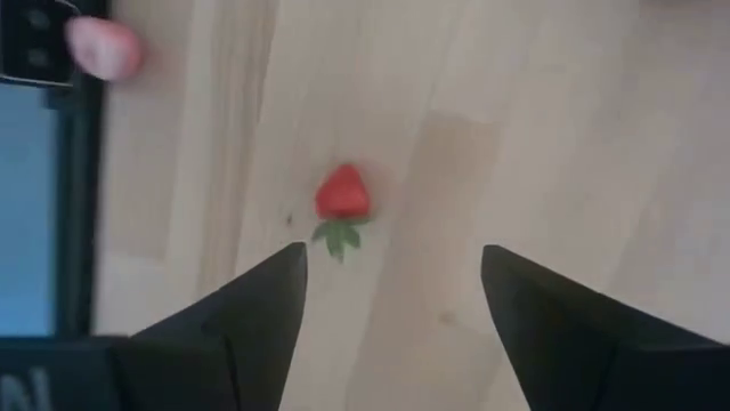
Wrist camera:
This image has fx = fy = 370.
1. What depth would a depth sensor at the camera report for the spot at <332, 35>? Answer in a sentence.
The camera's distance to the spot at <332, 35> comes out to 20.6 centimeters.
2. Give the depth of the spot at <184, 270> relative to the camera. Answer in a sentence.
The spot at <184, 270> is at a depth of 24.7 centimeters.
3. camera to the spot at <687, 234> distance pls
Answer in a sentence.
The camera depth at the spot at <687, 234> is 21.7 centimeters.
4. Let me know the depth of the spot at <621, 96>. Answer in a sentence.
The estimated depth of the spot at <621, 96> from the camera is 20.2 centimeters.
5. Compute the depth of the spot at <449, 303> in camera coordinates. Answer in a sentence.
The spot at <449, 303> sits 23.9 centimeters from the camera.
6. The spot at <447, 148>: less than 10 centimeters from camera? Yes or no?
no
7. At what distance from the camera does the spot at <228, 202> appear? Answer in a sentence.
The spot at <228, 202> has a depth from the camera of 23.4 centimeters.
